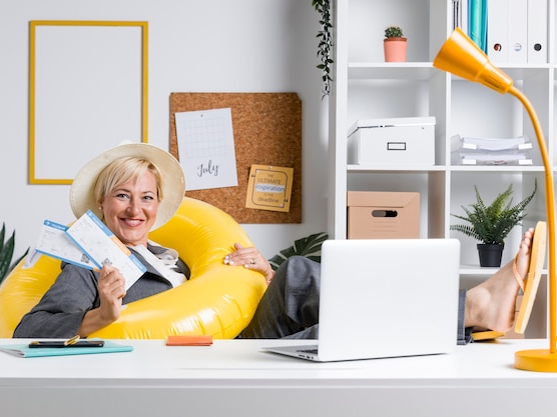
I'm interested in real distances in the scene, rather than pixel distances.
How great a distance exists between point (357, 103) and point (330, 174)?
383 millimetres

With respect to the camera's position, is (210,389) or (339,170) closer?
(210,389)

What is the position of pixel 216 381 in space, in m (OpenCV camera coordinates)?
(-0.10, 0.27, 1.25)

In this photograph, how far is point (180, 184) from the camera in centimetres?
279

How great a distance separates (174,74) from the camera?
3483 millimetres

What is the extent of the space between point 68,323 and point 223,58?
1757 mm

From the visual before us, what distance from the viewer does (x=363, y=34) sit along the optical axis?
351 centimetres

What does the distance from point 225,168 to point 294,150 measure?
1.00 ft

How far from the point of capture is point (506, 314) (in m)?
1.79

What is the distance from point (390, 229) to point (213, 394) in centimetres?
202

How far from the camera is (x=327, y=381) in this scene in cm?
126

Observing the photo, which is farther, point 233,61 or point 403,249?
point 233,61

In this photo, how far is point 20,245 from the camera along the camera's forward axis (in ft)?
11.4

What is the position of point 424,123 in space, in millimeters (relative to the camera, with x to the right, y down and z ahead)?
(571, -333, 3150)

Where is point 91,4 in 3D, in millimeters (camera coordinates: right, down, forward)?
(-807, -883, 3473)

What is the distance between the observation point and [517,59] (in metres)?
3.19

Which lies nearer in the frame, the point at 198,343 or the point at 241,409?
the point at 241,409

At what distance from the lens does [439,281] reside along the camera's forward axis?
58.2 inches

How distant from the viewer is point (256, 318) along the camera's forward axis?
7.91ft

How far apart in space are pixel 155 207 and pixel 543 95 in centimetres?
165

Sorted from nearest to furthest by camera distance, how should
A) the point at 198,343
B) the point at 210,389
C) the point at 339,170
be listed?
1. the point at 210,389
2. the point at 198,343
3. the point at 339,170

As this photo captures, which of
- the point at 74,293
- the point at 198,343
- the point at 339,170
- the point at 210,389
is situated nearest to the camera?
the point at 210,389

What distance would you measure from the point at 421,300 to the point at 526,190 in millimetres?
2167
